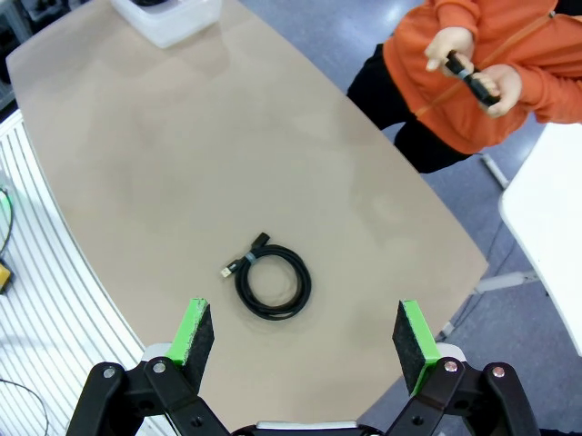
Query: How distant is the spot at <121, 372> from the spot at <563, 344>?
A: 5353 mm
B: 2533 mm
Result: B
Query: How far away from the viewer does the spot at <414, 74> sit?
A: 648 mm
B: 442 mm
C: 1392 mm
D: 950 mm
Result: A
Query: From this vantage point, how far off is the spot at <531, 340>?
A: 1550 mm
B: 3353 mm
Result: A
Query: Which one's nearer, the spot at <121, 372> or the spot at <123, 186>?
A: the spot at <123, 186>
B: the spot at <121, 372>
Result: B
